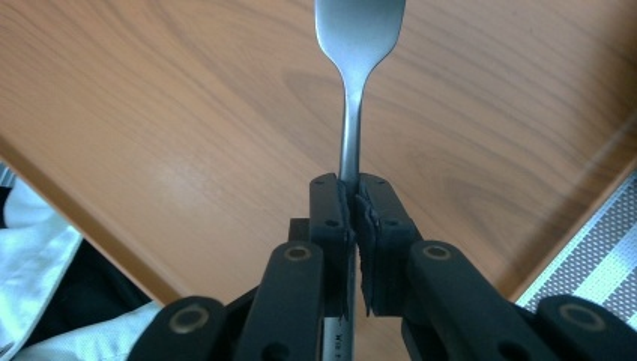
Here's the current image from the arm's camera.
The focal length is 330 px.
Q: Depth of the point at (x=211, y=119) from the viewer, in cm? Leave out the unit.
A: 18.8
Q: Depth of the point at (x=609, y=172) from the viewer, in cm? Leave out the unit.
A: 14.2
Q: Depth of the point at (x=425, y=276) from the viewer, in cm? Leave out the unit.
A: 6.3
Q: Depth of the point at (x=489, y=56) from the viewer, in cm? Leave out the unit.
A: 15.1
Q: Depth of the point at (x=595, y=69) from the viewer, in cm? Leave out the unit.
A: 14.1
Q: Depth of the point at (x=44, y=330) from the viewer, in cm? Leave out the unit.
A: 23.8
